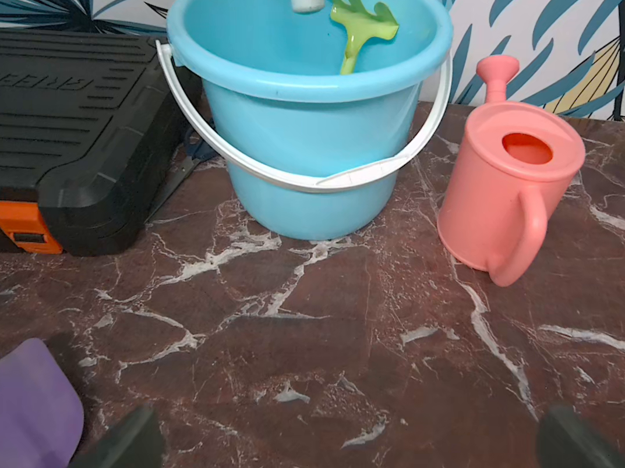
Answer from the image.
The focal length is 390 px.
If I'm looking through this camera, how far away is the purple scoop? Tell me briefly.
It's roughly 10.3 in from the lens.

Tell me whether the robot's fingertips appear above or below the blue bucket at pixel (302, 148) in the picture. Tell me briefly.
The robot's fingertips appear below the blue bucket at pixel (302, 148) in the picture.

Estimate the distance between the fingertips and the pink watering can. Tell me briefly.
Around 10.2 in to the pink watering can.

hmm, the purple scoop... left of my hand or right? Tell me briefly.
Hmm, left.

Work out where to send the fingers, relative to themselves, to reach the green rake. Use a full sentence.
0.4 in right, 2.4 in up and 13.7 in forward to get there.

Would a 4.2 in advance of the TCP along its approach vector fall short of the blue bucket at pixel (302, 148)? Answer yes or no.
yes

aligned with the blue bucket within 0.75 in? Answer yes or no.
no

